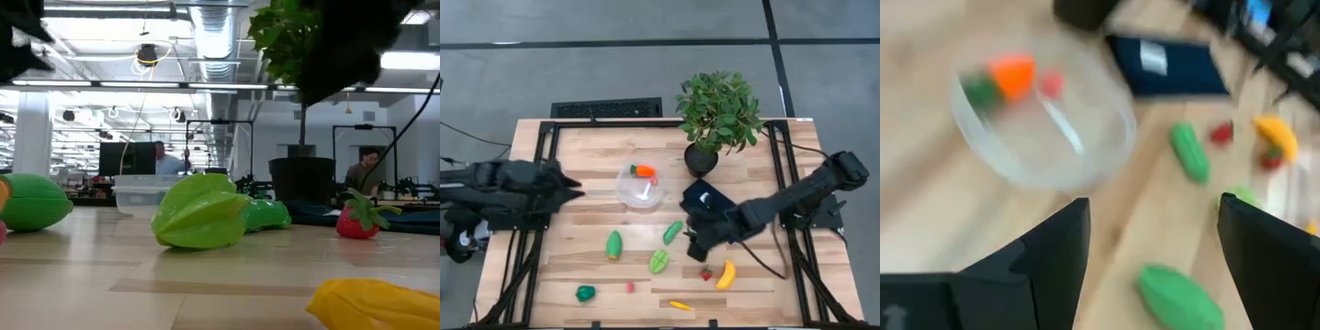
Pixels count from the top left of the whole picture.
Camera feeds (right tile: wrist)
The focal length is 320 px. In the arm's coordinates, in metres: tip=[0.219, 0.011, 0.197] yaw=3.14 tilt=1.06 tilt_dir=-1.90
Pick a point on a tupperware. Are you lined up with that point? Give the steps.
Tupperware: pixel (1045, 121)
Where the gripper would land, going straight down: (1007, 311)
Offset right in the image ≈ 0.000 m
Offset up in the image ≈ 0.196 m
Image right, in the arm's axes = (cos(yaw), sin(yaw)) = (cos(3.14), sin(3.14)) = (-1.000, 0.002)
Image up, in the arm's axes = (-sin(yaw), cos(yaw)) = (-0.002, -1.000)
Move = offset right × image right + offset up × image up = 0.000 × (-1.000, 0.002) + 0.196 × (-0.002, -1.000) = (0.000, -0.196) m
Goal = tip + move = (0.219, 0.011) + (0.000, -0.196) = (0.219, -0.185) m
Length of the move = √(0.000² + (-0.196)²) = 0.196 m
Lined up (within 0.02 m)? 0.196 ≥ 0.02, so no
